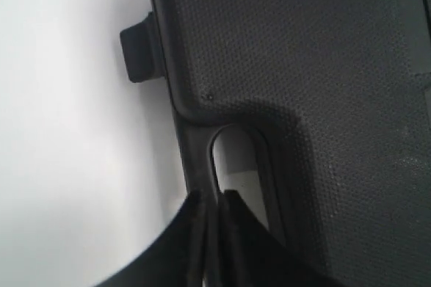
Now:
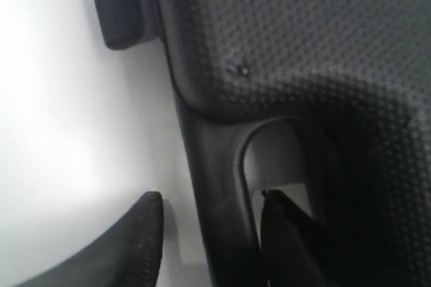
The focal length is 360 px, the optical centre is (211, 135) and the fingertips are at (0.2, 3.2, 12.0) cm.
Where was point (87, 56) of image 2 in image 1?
[115, 86]
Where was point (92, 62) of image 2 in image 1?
[118, 90]
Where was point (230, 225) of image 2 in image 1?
[203, 186]
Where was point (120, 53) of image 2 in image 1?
[138, 84]
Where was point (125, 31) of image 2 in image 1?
[142, 71]
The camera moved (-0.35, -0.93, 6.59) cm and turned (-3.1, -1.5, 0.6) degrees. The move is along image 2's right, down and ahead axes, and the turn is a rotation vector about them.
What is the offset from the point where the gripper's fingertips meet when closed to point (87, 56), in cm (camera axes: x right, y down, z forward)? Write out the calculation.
Same point in image 1: (115, 86)
Lens distortion: small
Without the rotation = (115, 86) rotated by (3.1, 1.5, -0.6) degrees = (124, 67)
Disparity in x = 124 - 87 = 37 px
Pixels from centre = 124 - 211 = -87 px
Depth = (focal length * move right - pixels from centre * move ahead) / disparity = (360 * (-0.35) - (-87) * 6.59) / 37 = (-126 - (-573.33)) / 37 = 447.33 / 37 = 12.1 cm
Right of the camera = (x - centre x) * depth / focal length = (87 - 211) * 12.1 / 360 = -4.2 cm
Down from the camera = (y - centre y) * depth / focal length = (56 - 135) * 12.1 / 360 = -2.7 cm
From the fingertips = (right, down, depth) - fingertips = (-4.2, -2.7, 12.1) - (0.2, 3.2, 12.0) = (-4.4, -5.9, 0.1) cm
Would closing now pinch that exact spot? no
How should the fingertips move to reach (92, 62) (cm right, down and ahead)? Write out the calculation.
Same point in image 1: (118, 90)
Lens distortion: small
Without the rotation = (118, 90) rotated by (3.1, 1.5, -0.6) degrees = (127, 71)
Disparity in x = 127 - 92 = 35 px
Pixels from centre = 127 - 211 = -84 px
Depth = (focal length * move right - pixels from centre * move ahead) / disparity = (360 * (-0.35) - (-84) * 6.59) / 35 = (-126 - (-553.56)) / 35 = 427.56 / 35 = 12.2 cm
Right of the camera = (x - centre x) * depth / focal length = (92 - 211) * 12.2 / 360 = -4.0 cm
Down from the camera = (y - centre y) * depth / focal length = (62 - 135) * 12.2 / 360 = -2.5 cm
From the fingertips = (right, down, depth) - fingertips = (-4.0, -2.5, 12.2) - (0.2, 3.2, 12.0) = (-4.2, -5.7, 0.2) cm
Would closing now pinch that exact spot? no
